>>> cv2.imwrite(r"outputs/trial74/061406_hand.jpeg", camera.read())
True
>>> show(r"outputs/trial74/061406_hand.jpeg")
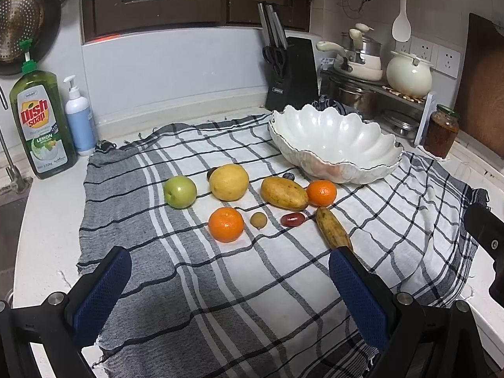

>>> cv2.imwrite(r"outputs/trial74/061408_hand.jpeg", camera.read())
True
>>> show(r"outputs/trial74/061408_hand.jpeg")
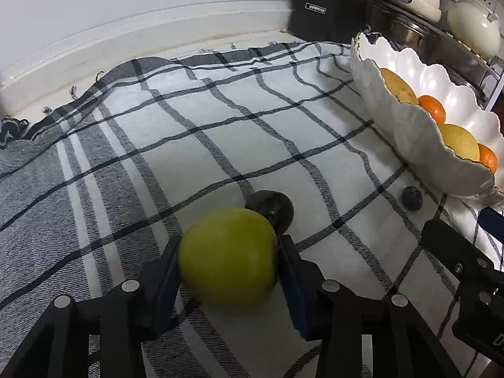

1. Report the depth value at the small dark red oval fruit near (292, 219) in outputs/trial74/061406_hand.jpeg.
Around 12.7 in.
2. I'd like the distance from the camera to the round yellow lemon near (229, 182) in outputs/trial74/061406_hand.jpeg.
Its depth is about 13.6 in.
